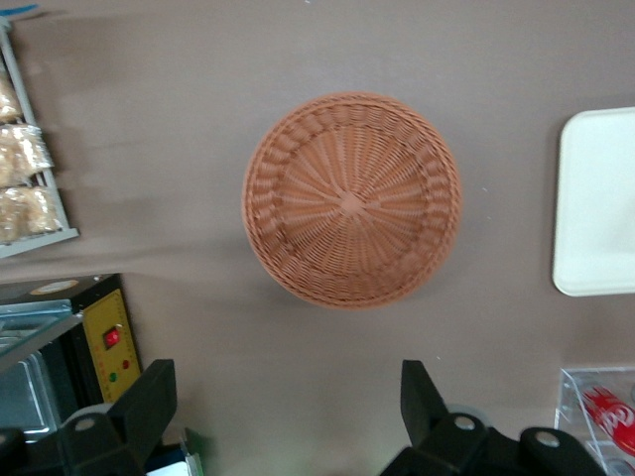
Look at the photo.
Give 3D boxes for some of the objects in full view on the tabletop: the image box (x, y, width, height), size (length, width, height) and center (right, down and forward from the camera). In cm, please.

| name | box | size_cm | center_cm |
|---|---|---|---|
| round wicker basket | [243, 92, 218, 217] | [28.3, 28.2, 5.8] | [4.6, -4.8, 54.5] |

